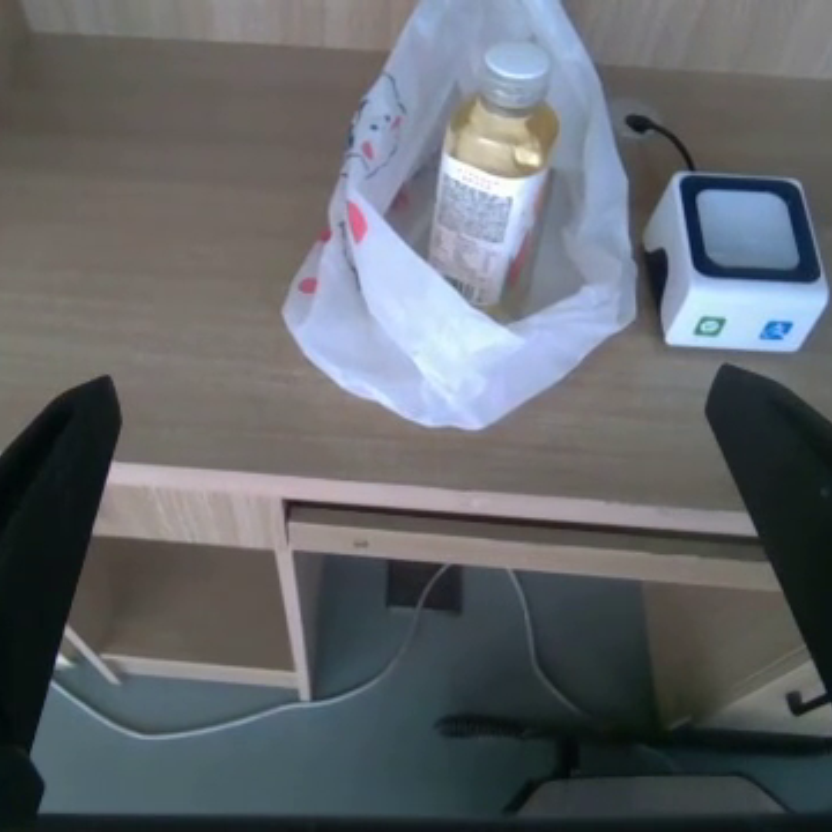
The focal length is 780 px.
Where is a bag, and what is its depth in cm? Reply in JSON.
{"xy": [410, 347], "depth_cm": 43.4}
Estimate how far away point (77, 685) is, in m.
1.070
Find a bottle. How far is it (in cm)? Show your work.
Location: (507, 125)
Edges: (439, 166), (546, 187)
Size in pixels = √((546 - 439)² + (187 - 166)²) = 109 px
True size ≈ 6.2 cm
Distance from the camera = focal length · true size / size in pixels = 780 · 6.2 / 109 = 44.4 cm
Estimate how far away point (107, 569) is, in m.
1.002
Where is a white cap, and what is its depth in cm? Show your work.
Location: (516, 61)
Edges: (484, 75), (548, 75)
Size in pixels = 548 - 484 = 64 px
True size ≈ 3.3 cm
Distance from the camera = focal length · true size / size in pixels = 780 · 3.3 / 64 = 40.2 cm
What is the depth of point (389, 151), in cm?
46.9
